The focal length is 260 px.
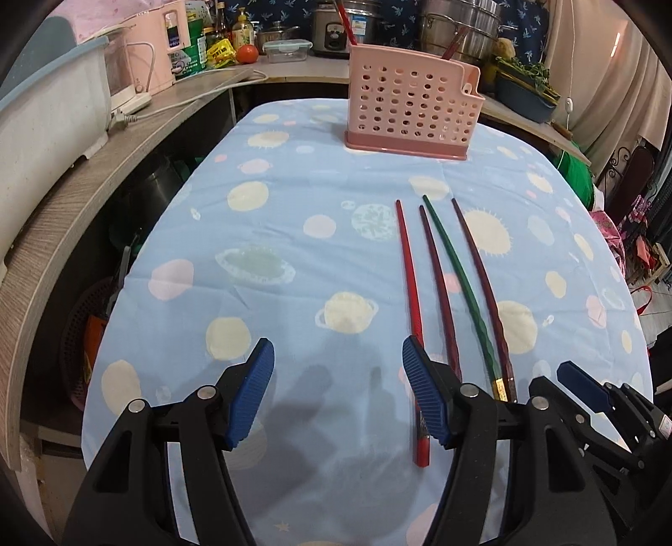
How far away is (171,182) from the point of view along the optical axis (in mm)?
444

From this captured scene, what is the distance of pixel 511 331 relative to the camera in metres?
0.178

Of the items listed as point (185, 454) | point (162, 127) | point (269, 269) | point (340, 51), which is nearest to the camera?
point (185, 454)

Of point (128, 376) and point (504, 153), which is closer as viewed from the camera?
point (128, 376)

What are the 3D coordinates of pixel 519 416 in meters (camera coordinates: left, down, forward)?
(-0.063, 0.050, 0.062)

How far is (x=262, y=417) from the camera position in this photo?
5.52 inches

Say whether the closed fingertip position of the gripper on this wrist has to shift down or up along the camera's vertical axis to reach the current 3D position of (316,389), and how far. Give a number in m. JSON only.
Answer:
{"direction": "down", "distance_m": 0.040}

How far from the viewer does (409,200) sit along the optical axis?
260mm

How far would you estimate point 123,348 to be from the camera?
0.153 meters

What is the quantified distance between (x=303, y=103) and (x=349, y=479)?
564 millimetres

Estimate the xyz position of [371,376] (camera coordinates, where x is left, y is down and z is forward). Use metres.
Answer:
(-0.023, 0.068, 0.160)

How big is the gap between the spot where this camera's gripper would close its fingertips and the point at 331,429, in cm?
6.3

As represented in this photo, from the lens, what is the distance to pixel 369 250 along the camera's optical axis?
0.219 meters

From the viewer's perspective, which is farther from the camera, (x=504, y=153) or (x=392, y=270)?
(x=504, y=153)

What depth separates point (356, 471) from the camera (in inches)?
4.83

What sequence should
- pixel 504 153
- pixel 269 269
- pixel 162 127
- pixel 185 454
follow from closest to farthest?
pixel 185 454 < pixel 269 269 < pixel 162 127 < pixel 504 153

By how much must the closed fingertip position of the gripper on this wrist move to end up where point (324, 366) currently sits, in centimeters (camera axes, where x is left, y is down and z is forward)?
(0.8, 2.7, 3.2)

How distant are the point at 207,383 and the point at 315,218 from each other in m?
0.170

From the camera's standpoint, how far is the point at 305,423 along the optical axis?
0.140 m

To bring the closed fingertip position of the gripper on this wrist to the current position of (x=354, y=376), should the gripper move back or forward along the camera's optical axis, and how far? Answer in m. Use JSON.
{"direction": "forward", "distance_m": 0.029}

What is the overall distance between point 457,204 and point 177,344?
0.301 meters

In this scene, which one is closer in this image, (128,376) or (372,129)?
(128,376)

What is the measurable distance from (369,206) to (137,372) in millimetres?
259

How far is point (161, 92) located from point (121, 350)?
0.587 meters

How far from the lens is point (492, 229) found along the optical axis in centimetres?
24.3

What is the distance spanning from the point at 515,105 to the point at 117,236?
1.116 meters

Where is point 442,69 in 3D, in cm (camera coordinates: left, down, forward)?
(-12.6, -24.1, 21.6)
